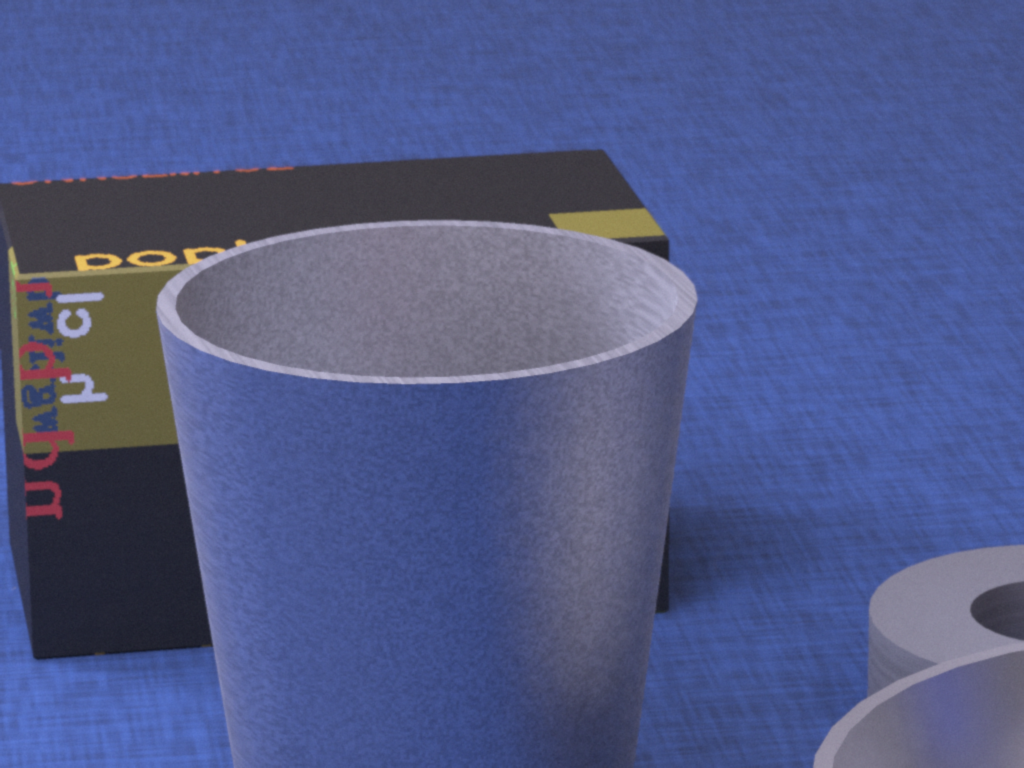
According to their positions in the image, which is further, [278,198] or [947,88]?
[947,88]

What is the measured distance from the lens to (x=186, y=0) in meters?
1.338

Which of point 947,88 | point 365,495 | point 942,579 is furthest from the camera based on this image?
point 947,88

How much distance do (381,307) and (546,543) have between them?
0.256 ft

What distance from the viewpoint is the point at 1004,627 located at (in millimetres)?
832

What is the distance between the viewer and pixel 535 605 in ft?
2.302

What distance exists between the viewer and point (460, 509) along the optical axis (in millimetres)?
690

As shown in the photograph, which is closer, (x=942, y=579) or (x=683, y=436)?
(x=942, y=579)

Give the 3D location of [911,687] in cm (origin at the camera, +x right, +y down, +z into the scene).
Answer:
(6.5, 5.0, 74.2)

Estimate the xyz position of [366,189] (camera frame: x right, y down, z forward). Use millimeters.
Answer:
(-28, -37, 876)

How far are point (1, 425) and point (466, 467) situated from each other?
30.7 cm

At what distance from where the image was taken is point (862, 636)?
857 millimetres

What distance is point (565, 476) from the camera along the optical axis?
69.5 cm

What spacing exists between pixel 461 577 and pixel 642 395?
4.0 cm

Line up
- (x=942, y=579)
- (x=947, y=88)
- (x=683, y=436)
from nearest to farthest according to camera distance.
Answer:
1. (x=942, y=579)
2. (x=683, y=436)
3. (x=947, y=88)

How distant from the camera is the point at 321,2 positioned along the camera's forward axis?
133.4 cm

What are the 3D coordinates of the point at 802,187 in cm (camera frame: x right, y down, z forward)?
(7.3, -4.9, 114.4)

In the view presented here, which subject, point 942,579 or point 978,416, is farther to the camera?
point 978,416

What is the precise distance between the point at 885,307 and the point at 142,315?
0.877ft

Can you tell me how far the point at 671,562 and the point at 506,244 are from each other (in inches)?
6.01

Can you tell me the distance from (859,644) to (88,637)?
0.474 ft

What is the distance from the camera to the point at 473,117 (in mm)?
1211

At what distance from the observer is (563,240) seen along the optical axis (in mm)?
753
